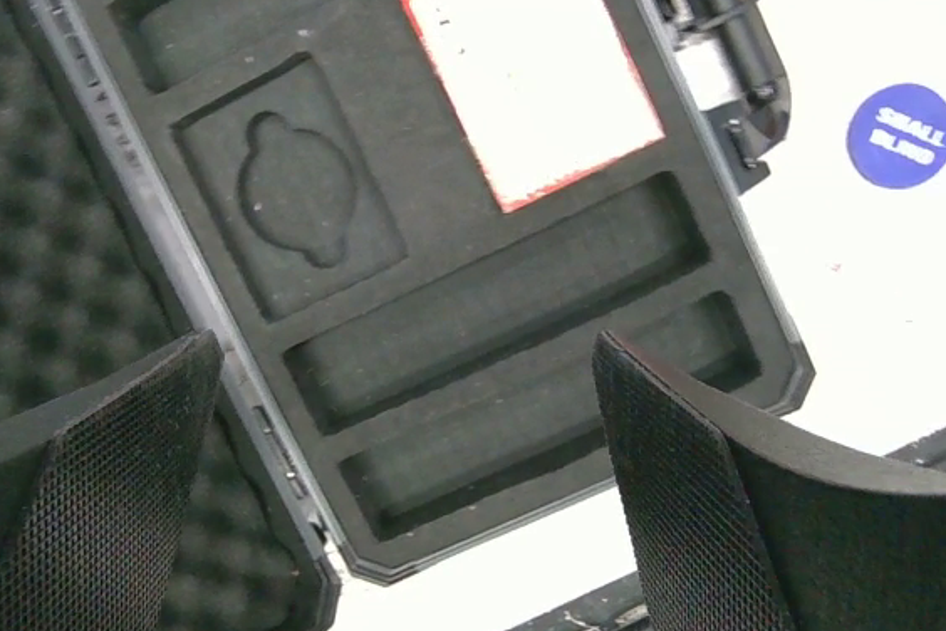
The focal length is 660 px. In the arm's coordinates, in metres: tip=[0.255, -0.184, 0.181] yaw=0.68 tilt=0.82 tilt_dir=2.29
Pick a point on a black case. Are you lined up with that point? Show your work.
Black case: pixel (483, 408)
Spot straight below the gripper: (435, 289)
Error right in the image: about 0.020 m
Error up in the image: about -0.053 m
Image right, in the arm's axes = (cos(yaw), sin(yaw)) = (cos(0.68), sin(0.68)) = (0.778, 0.629)
Image up, in the arm's axes = (-sin(yaw), cos(yaw)) = (-0.629, 0.778)
Move = error right * image right + error up * image up = 0.020 * (0.778, 0.629) + (-0.053) * (-0.629, 0.778) = (0.049, -0.029) m
Target = tip + move = (0.255, -0.184) + (0.049, -0.029) = (0.304, -0.213) m
Distance to move = sqrt(0.049^2 + (-0.029)^2) = 0.057 m
Lined up (within 0.02 m)? 0.057 >= 0.02, so no
